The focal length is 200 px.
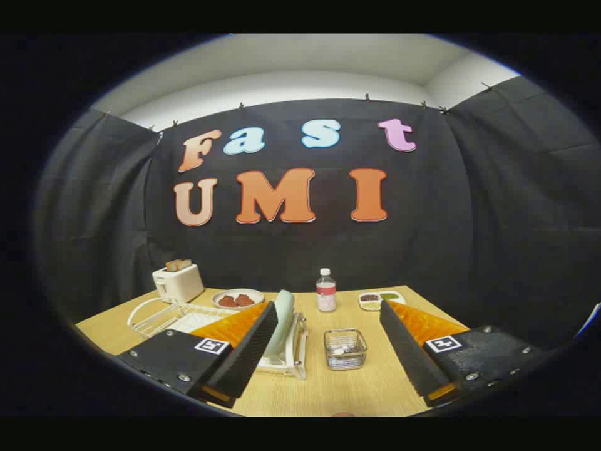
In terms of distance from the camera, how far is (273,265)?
2.717 ft

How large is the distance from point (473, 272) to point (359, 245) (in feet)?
1.900

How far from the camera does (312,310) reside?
2.002 feet

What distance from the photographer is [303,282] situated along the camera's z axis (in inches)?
31.79

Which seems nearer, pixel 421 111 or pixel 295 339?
pixel 295 339

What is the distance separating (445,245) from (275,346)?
31.30 inches

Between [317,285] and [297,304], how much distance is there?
0.145 meters

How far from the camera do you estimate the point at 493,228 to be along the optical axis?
1.862ft

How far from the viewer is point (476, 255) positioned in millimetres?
656

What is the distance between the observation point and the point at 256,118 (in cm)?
84.5

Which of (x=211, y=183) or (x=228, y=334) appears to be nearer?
(x=228, y=334)

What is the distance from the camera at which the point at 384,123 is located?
75.6cm

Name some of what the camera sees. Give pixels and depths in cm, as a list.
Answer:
- rack [292,357]: 26.0 cm

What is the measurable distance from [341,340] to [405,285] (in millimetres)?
534

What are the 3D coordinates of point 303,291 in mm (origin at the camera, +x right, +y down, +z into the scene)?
(10, 312, 808)

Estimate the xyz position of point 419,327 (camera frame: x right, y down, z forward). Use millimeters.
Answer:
(65, 65, 87)

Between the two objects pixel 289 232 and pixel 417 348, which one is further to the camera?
pixel 289 232

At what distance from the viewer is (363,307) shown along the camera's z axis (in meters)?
0.574
